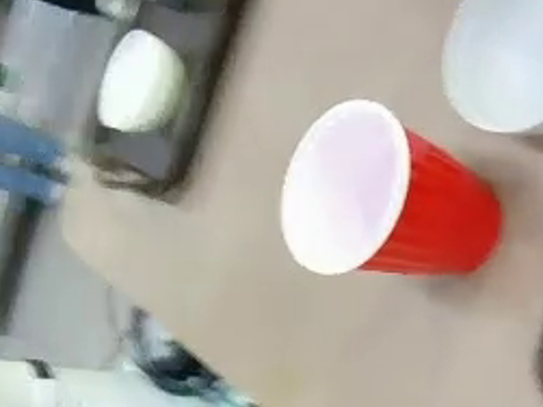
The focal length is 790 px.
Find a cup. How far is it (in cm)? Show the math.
Pixel: (360, 159)
Endpoints: (284, 187), (489, 187)
Size in pixels = 489 - 284 = 205 px
Actual size ~ 12.4 cm
Depth = focal length * actual size / size in pixels = 790 * 12.4 / 205 = 47.8 cm
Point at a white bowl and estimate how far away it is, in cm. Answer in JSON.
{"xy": [533, 48], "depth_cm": 48.2}
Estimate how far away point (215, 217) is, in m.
0.741
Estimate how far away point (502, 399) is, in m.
0.453
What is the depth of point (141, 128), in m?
0.868
